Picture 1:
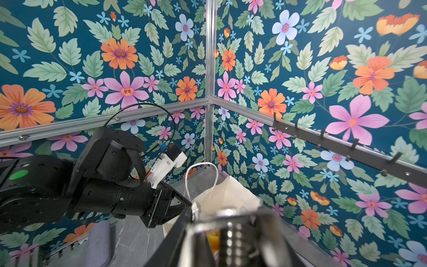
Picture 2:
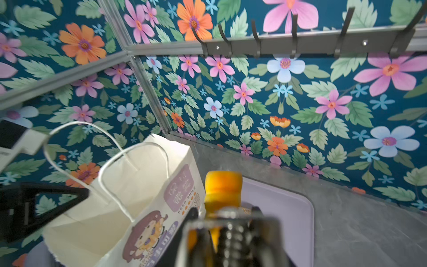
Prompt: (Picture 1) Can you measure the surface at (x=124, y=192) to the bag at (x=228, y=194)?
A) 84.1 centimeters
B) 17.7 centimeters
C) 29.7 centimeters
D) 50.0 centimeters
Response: C)

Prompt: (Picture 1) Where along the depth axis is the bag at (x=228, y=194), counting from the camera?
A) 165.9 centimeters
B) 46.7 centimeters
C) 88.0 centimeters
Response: B)

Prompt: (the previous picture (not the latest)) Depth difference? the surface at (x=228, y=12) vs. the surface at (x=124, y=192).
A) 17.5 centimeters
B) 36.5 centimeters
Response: B)

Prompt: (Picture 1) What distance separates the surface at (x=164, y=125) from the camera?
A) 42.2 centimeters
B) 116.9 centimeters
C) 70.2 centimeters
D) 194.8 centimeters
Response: C)

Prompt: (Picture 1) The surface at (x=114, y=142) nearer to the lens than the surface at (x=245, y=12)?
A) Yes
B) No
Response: A)

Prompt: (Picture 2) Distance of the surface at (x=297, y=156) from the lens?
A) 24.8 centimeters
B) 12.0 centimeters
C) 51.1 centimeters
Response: C)

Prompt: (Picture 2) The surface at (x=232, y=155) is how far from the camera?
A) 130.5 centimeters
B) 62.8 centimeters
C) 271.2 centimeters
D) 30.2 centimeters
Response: B)

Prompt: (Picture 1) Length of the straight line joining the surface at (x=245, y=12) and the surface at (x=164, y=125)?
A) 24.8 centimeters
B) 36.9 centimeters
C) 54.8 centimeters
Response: C)

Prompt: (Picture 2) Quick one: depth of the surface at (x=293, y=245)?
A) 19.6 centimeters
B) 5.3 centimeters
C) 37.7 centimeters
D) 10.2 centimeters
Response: C)

